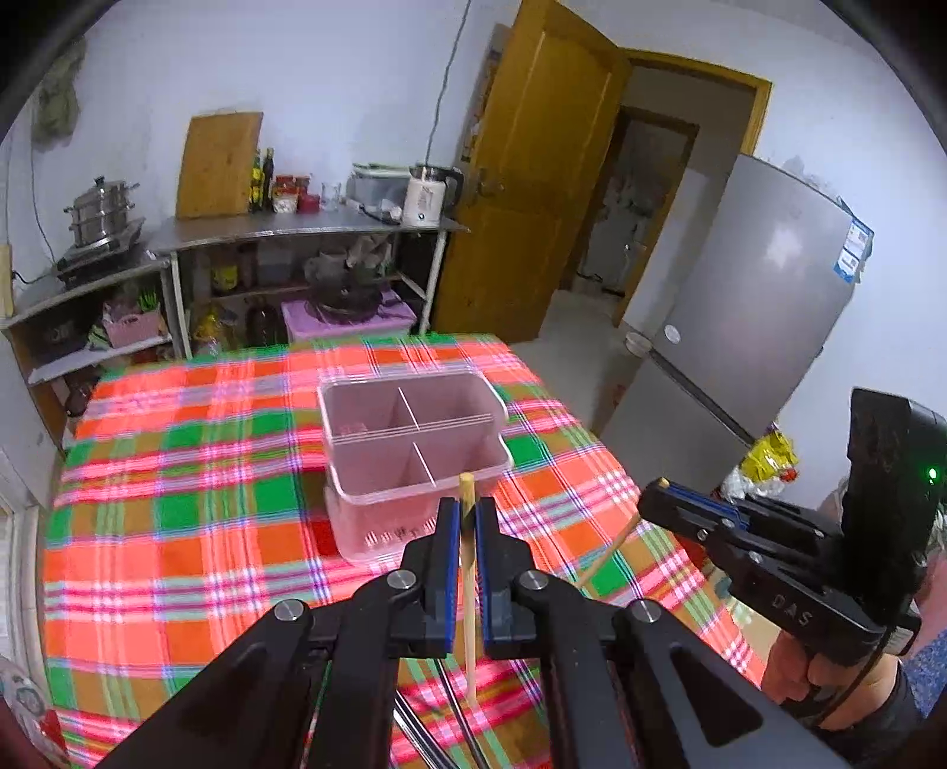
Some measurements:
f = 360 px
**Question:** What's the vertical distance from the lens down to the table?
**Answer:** 32.5 cm

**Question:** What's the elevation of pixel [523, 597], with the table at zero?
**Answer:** 25.0 cm

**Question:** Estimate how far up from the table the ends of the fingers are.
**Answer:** 21.4 cm

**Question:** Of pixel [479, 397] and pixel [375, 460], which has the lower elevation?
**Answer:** Pixel [375, 460]

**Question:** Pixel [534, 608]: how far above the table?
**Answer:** 25.0 cm

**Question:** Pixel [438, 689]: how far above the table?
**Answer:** 0.0 cm

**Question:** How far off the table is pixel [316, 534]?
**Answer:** 0.0 cm

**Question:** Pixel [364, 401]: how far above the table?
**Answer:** 10.9 cm

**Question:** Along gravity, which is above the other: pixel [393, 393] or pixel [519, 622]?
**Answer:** Pixel [519, 622]

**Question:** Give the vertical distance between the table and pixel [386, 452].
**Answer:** 9.6 cm

